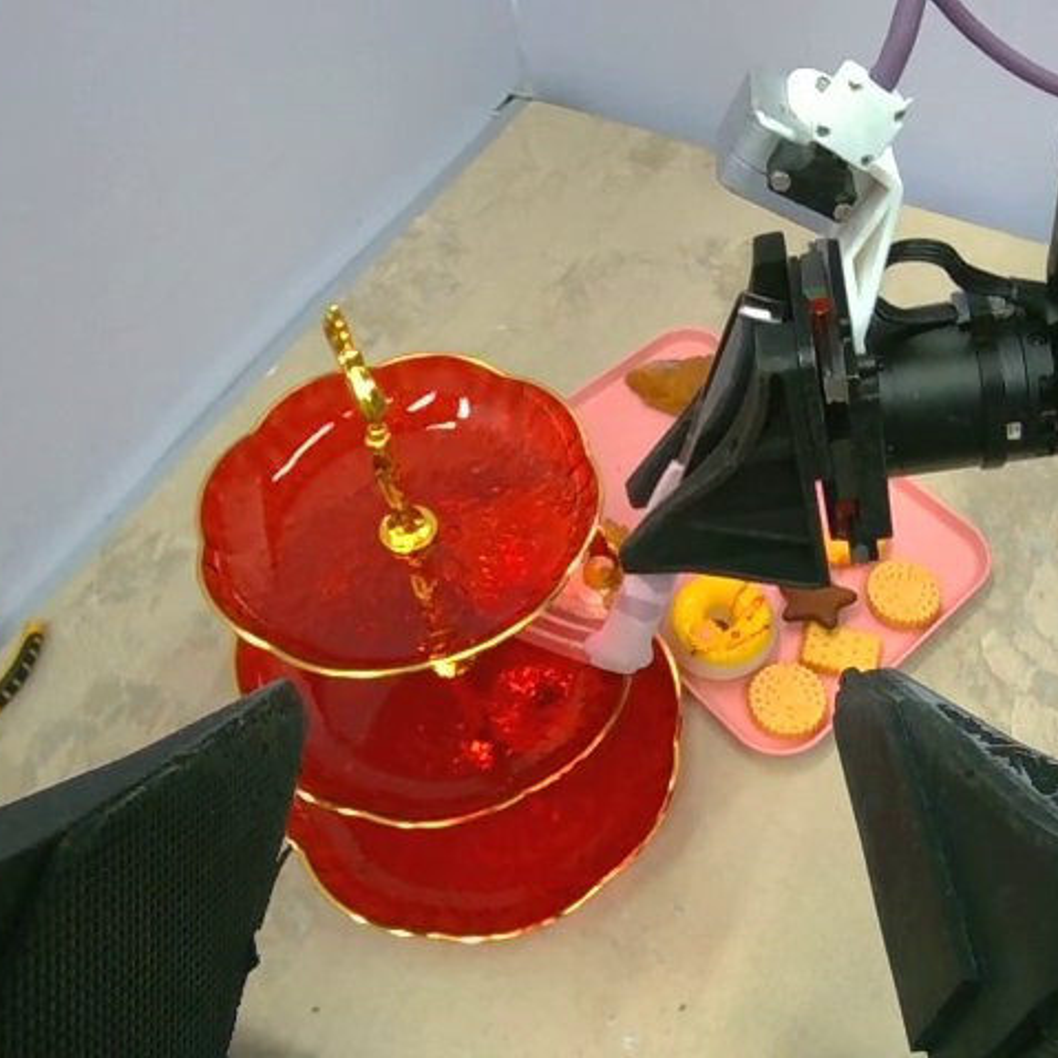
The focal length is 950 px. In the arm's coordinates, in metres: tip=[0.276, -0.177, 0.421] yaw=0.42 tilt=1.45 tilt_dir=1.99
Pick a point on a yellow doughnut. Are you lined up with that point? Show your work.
Yellow doughnut: at (721, 621)
Where the gripper would land if lowered straight down: (655, 1052)
Error right in the picture ≈ 0.045 m
Error up in the picture ≈ 0.235 m
Picture right, in the arm's axes = (cos(yaw), sin(yaw)) = (cos(0.42), sin(0.42)) = (0.913, 0.408)
Picture up, in the arm's axes = (-sin(yaw), cos(yaw)) = (-0.408, 0.913)
Move = error right × picture right + error up × picture up = 0.045 × (0.913, 0.408) + 0.235 × (-0.408, 0.913) = (-0.055, 0.233) m
New position = tip + move = (0.276, -0.177) + (-0.055, 0.233) = (0.221, 0.056) m
Distance to move = √((-0.055)² + 0.233²) = 0.239 m
Lined up (within 0.02 m)? 0.239 ≥ 0.02, so no
